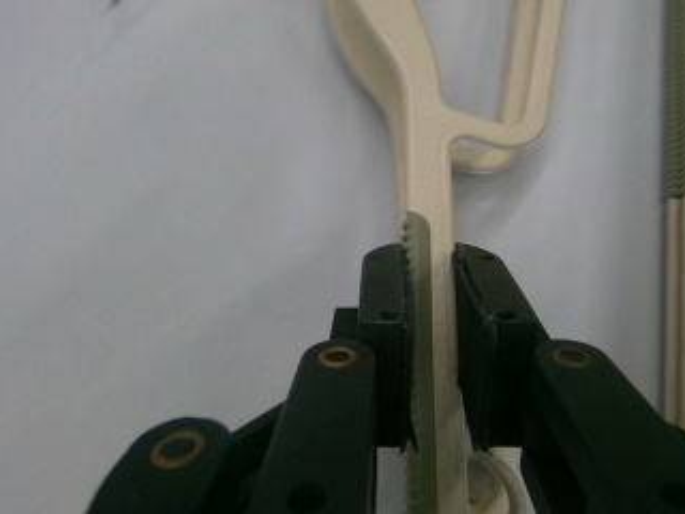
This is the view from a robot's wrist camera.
> Who's closer to the camera, the spot at pixel x=510, y=28 or the spot at pixel x=452, y=472?
spot at pixel x=452, y=472
> Who's closer to the camera, the spot at pixel x=384, y=431 or the spot at pixel x=598, y=125?
spot at pixel x=384, y=431
> Who's closer to the camera, the spot at pixel x=24, y=82 or the spot at pixel x=18, y=384?
spot at pixel x=18, y=384
> What distance is there between the spot at pixel x=384, y=431 and the spot at pixel x=598, y=125 in inches?
4.6
> Find the depth of the spot at pixel x=386, y=193. Report lengths in inches.
5.4
> Based on this photo, what's the distance between the spot at pixel x=18, y=384 and the spot at pixel x=386, y=193 in inches?
4.4
> Checking: how far is the spot at pixel x=510, y=28 from the spot at pixel x=24, y=82 in inches?
6.2
